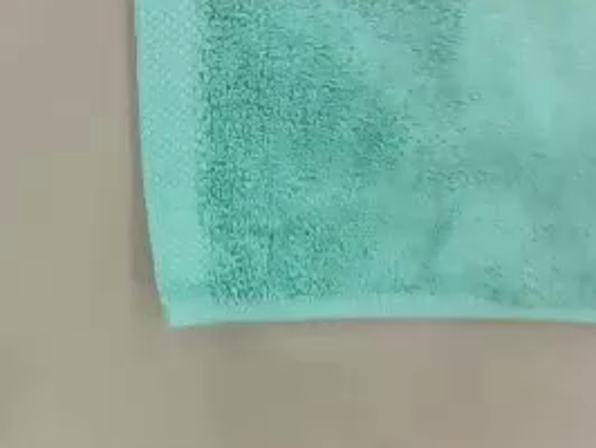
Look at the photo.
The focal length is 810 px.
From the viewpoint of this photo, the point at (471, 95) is 26.0 cm away.
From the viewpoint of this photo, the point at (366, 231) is 26.7 cm away.
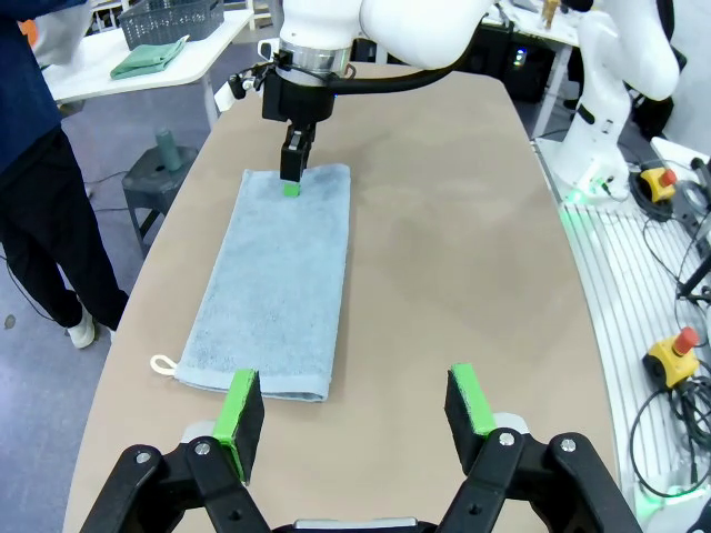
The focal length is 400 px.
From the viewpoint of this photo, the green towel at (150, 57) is 84.9 cm away.
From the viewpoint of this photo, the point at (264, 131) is 68.1 cm away.
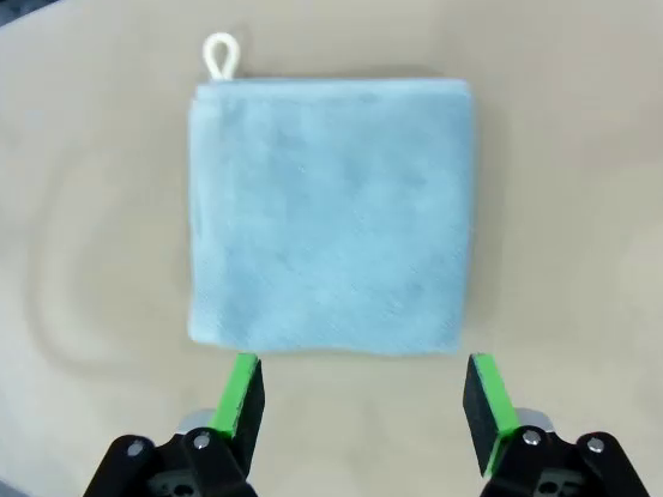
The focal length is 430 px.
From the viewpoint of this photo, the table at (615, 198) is 24.0 cm away.
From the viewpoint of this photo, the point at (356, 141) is 25.1 cm away.
